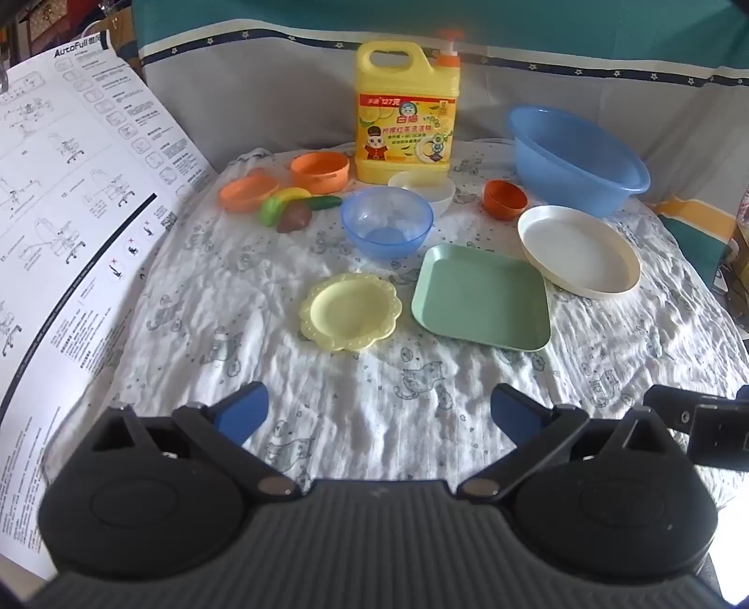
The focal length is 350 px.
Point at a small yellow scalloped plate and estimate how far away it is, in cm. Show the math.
Position in the image: (349, 311)
Edge pixels: (299, 311), (400, 313)
Size in the image = √((400 - 299)² + (313 - 311)²) = 101 px
Physical size ≈ 9.8 cm
Distance = focal length · physical size / size in the image = 350 · 9.8 / 101 = 34.0 cm
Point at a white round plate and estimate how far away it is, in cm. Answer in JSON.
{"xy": [576, 250], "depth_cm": 42.3}
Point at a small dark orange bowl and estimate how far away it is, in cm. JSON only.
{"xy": [505, 202], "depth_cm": 47.4}
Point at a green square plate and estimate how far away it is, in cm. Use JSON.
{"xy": [474, 294], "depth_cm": 36.0}
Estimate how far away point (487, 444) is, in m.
0.247
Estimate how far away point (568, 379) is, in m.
0.287
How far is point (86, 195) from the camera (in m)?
0.357
